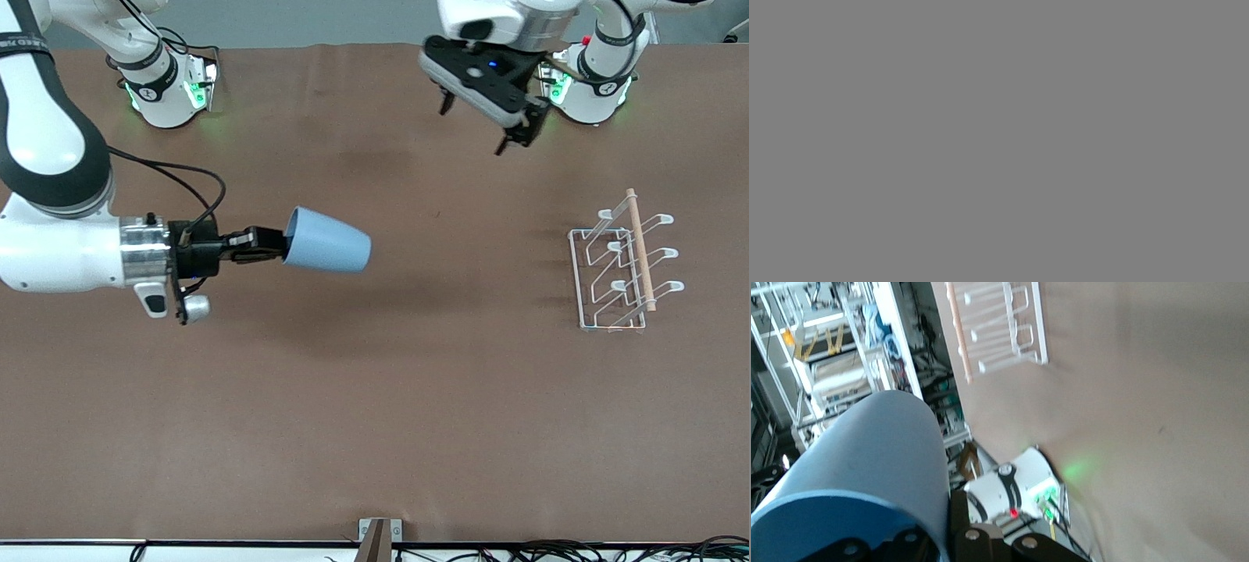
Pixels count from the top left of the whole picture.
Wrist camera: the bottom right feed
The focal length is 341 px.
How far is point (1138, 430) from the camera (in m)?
0.604
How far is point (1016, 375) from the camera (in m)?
0.992
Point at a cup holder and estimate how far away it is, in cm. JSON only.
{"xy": [998, 320], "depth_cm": 96.3}
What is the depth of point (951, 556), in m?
0.121
